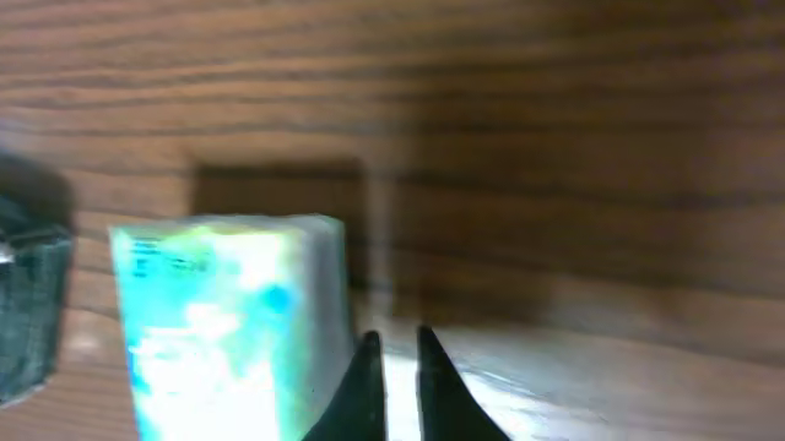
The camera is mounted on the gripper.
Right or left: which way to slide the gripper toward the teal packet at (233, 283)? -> Left.
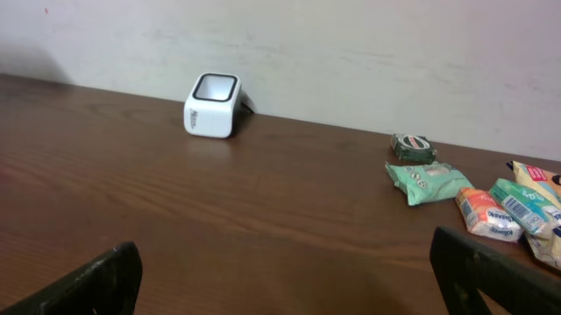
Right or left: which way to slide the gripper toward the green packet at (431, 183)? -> Right.
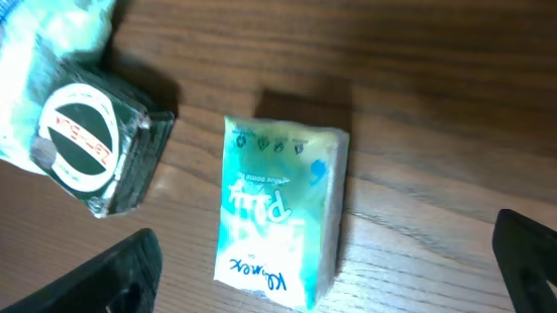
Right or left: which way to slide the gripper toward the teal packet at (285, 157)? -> Left.
